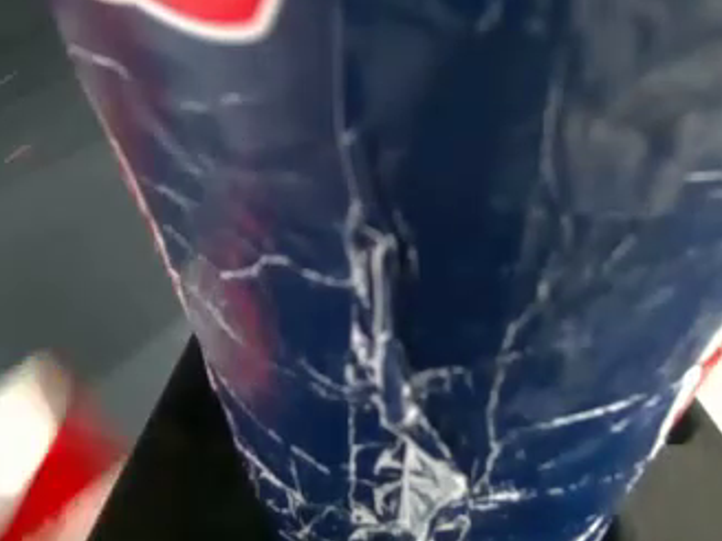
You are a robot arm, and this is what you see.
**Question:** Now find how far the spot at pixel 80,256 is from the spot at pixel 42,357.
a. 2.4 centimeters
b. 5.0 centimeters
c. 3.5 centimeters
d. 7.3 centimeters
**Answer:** d

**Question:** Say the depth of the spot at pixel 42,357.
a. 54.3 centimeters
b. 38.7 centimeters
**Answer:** b

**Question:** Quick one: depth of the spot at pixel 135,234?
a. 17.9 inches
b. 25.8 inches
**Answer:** a

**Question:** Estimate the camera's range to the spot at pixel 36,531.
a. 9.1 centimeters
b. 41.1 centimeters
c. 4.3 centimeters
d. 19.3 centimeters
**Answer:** d

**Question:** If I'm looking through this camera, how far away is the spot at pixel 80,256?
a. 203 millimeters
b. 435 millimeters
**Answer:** b

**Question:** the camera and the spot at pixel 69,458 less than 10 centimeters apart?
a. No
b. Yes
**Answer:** a

